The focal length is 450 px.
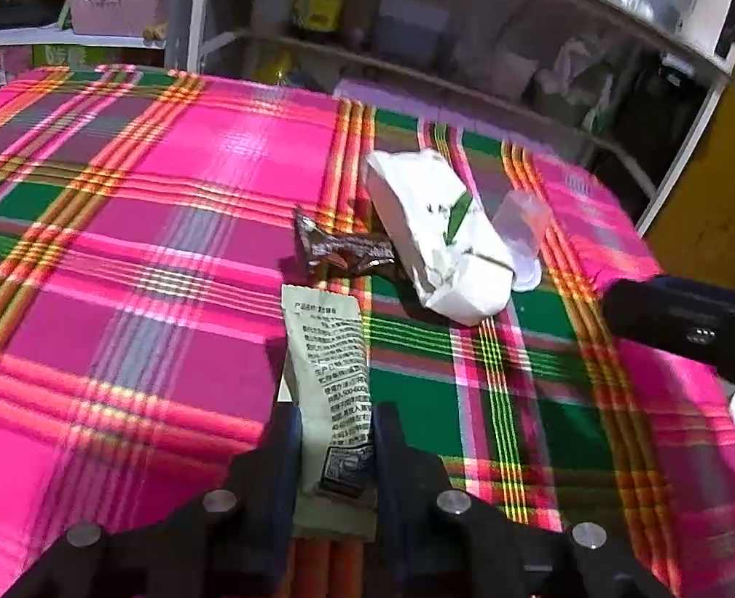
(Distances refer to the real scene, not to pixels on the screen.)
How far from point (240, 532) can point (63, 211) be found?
0.196 meters

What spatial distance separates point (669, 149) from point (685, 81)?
27.4cm

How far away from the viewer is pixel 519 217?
21.8cm

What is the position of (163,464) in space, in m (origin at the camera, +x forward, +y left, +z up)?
(0.123, 0.063, -0.052)

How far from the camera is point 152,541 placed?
0.068 m

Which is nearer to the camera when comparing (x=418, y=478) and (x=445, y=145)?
(x=418, y=478)

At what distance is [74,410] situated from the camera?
0.124m

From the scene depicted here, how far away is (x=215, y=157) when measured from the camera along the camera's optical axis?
252 mm

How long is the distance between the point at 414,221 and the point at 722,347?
5.23 inches

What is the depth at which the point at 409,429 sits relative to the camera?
15.7cm

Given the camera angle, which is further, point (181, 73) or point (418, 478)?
point (181, 73)

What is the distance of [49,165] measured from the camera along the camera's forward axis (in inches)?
8.27

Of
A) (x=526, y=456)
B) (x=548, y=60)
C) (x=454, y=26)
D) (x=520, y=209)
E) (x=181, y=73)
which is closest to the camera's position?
(x=526, y=456)

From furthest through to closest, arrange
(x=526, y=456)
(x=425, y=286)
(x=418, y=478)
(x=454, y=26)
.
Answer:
(x=454, y=26), (x=425, y=286), (x=526, y=456), (x=418, y=478)

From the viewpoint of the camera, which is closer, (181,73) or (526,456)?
(526,456)

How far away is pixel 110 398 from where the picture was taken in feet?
0.433

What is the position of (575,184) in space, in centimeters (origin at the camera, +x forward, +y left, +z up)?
(36.9, -19.1, 10.3)

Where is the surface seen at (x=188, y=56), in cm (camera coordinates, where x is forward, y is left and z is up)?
(71.3, 33.4, 46.3)

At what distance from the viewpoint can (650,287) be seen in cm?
12.0

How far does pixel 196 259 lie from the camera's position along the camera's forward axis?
18.9 centimetres

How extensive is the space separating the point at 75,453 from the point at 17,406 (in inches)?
1.18

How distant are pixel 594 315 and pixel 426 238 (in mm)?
122

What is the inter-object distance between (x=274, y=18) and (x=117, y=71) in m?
0.727
